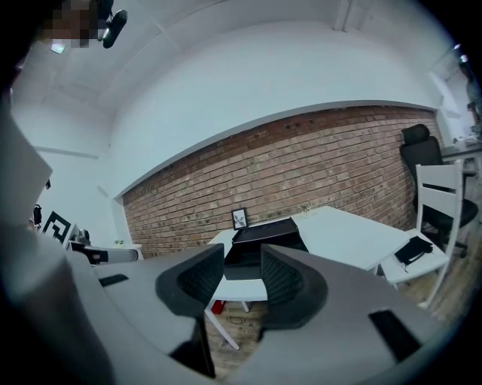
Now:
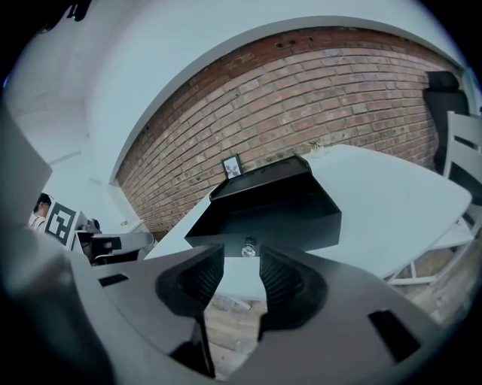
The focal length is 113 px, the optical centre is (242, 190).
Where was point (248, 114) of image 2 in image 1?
[258, 179]
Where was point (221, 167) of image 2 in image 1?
[229, 215]
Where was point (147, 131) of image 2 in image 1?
[170, 169]
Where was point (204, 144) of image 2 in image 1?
[219, 195]
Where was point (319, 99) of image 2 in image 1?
[311, 172]
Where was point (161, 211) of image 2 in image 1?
[160, 242]
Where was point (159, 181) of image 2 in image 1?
[168, 214]
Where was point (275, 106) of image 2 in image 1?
[278, 175]
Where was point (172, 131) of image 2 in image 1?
[194, 177]
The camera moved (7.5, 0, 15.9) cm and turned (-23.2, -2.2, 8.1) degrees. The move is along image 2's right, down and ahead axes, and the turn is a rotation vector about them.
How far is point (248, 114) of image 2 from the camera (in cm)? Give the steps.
Match in image 1: (258, 179)
Lens distortion: too large to triangulate
Depth by eye ≈ 53.2 cm
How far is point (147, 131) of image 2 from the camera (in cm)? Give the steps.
Match in image 1: (170, 169)
Lens distortion: too large to triangulate
Depth by eye ≈ 71.3 cm
